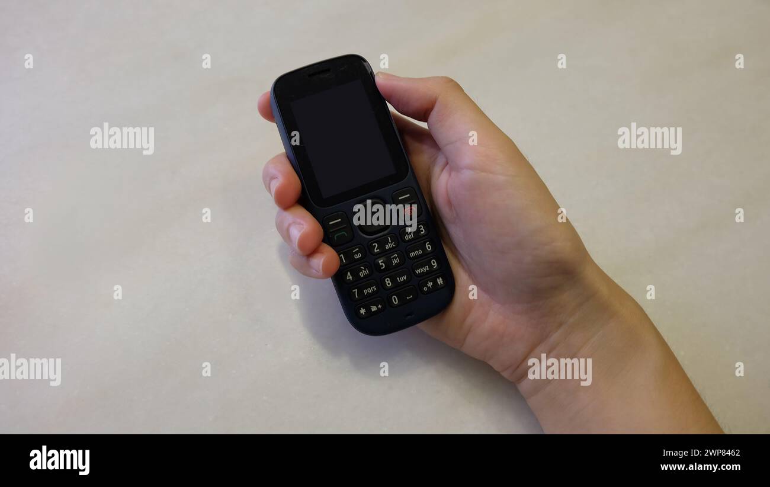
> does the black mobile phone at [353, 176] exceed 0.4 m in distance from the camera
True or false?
False
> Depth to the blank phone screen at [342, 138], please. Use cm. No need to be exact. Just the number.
35
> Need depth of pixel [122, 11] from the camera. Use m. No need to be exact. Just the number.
0.41
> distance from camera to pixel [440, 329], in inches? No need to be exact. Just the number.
14
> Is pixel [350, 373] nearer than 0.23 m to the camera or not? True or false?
False
